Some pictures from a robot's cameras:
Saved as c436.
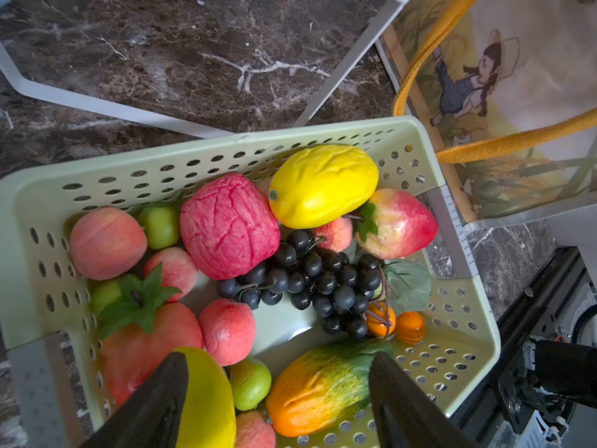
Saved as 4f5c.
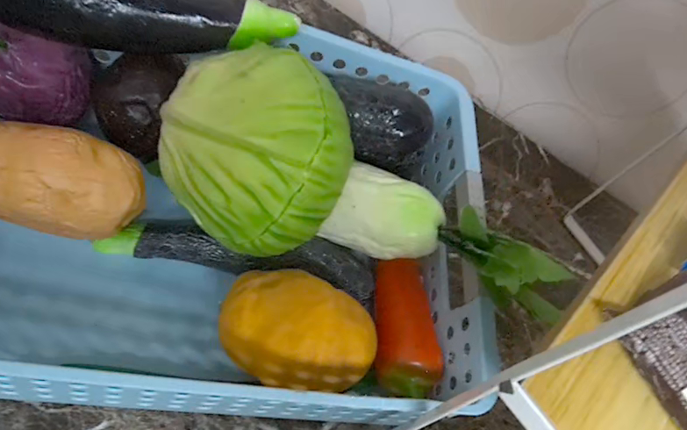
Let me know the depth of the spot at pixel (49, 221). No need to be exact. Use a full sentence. In this image, the depth of the spot at pixel (49, 221) is roughly 12 in.
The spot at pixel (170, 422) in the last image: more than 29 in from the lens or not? no
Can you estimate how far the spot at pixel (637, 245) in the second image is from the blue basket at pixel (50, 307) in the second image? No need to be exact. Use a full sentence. The distance of the blue basket at pixel (50, 307) in the second image from the spot at pixel (637, 245) in the second image is about 12 in.
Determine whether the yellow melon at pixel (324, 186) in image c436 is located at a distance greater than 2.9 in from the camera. yes
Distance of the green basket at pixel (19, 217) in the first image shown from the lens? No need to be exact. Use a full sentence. The green basket at pixel (19, 217) in the first image shown sits 4 in from the camera.
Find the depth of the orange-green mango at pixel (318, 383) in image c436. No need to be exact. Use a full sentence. The distance between the lens and the orange-green mango at pixel (318, 383) in image c436 is 7 in.
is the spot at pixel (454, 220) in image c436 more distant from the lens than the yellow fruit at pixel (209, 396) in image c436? yes
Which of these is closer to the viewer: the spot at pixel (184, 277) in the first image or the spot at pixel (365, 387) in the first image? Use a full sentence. Comparing the spot at pixel (184, 277) in the first image with the spot at pixel (365, 387) in the first image, the nearer to the camera is the spot at pixel (184, 277) in the first image.
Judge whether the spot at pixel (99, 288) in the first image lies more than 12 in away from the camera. no
